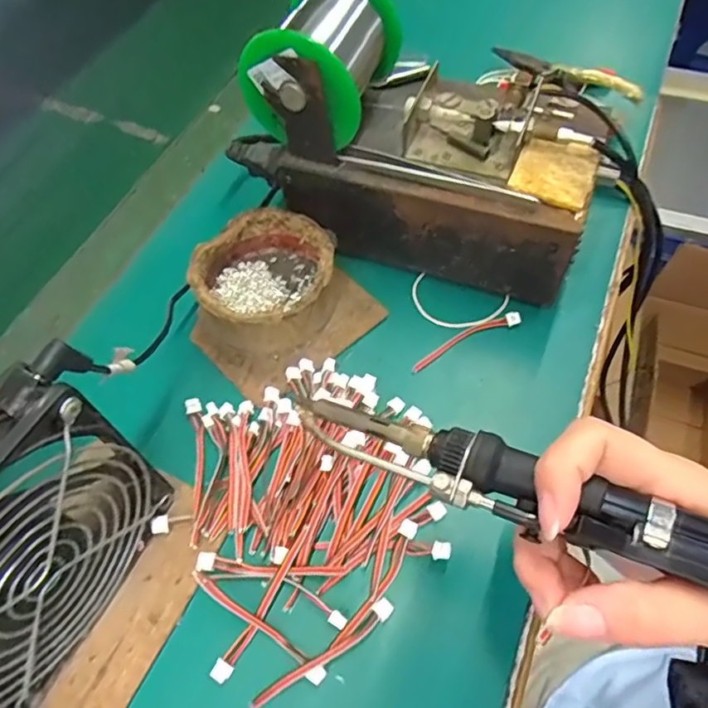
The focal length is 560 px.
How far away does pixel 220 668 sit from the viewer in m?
0.252

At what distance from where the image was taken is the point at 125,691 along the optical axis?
25.1cm

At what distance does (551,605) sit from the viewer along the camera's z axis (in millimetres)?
186

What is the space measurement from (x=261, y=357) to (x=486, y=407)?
13.5 cm

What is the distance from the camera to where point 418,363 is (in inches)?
13.15

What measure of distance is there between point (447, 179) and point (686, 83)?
1.037 meters

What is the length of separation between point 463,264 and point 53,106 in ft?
1.313

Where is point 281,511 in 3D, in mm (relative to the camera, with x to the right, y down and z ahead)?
(-37, 80, 287)

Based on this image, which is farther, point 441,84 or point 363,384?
point 441,84

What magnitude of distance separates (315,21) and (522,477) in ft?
0.952

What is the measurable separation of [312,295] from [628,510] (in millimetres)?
194

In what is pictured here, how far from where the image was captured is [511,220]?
0.303 meters

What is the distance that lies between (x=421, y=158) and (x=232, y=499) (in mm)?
218

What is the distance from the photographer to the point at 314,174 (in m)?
0.330

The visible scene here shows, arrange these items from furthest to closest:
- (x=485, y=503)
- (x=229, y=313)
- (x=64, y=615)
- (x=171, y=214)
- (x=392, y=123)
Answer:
(x=171, y=214) > (x=392, y=123) > (x=229, y=313) > (x=64, y=615) > (x=485, y=503)

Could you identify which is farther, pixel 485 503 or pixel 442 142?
pixel 442 142

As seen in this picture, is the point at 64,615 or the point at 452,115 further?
the point at 452,115

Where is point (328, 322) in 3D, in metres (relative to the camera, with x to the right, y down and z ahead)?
(-0.016, -0.020, 0.348)

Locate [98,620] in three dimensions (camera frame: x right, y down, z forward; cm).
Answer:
(-12.0, 12.6, 26.4)

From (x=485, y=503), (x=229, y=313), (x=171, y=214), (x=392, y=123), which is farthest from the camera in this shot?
(x=171, y=214)

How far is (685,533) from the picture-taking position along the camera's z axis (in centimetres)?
17.9

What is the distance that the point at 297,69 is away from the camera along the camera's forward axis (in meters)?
0.285

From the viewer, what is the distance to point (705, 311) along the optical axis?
96.6 cm
